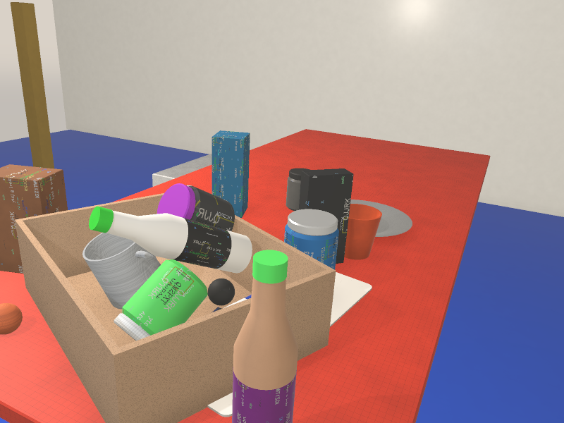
(1) Depth estimate for the jar at (162, 301), please.
Solution: 591 mm
(2) How far is the bottle at (266, 348) from where the picture was taken?
Solution: 405 mm
(3) Tell me the distance from the camera to the spot at (13, 263).
Solution: 798 mm
(4) From the camera, how far is the cup at (361, 230)?
Solution: 892 mm
(5) how far away is the ball at (221, 292) from the camera in this shot
Solution: 716 mm
